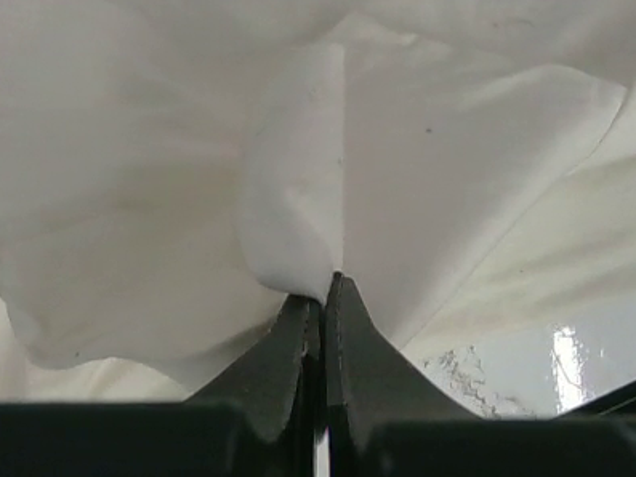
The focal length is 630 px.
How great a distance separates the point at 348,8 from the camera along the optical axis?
0.872 feet

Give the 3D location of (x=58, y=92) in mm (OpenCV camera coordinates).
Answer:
(-102, -58, 245)

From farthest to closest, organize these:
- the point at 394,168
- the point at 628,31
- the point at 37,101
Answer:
the point at 628,31, the point at 394,168, the point at 37,101

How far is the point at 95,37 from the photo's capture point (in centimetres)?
24.2

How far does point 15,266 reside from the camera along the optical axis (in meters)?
0.254

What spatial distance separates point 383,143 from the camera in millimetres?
280

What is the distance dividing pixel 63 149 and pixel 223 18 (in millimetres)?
84

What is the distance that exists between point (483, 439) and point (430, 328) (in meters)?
0.313

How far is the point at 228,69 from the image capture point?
26.0 cm

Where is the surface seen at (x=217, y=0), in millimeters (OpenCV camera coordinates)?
(-41, -97, 251)

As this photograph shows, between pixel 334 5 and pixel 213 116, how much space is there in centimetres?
7.0

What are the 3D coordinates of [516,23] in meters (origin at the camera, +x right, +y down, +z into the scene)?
(0.094, -0.102, 0.290)

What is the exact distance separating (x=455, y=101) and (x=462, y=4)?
4.4 centimetres

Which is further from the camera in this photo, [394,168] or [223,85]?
[394,168]

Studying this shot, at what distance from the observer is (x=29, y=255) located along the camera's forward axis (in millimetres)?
255

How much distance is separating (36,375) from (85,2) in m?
0.161

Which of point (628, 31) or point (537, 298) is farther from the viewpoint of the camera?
point (537, 298)

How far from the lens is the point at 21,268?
25.4 cm

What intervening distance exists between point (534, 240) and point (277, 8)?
186 mm

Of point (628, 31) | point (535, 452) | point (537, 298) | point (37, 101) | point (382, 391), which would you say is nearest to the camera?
point (535, 452)

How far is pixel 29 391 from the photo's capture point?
0.929 ft

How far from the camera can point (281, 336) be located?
0.104 meters
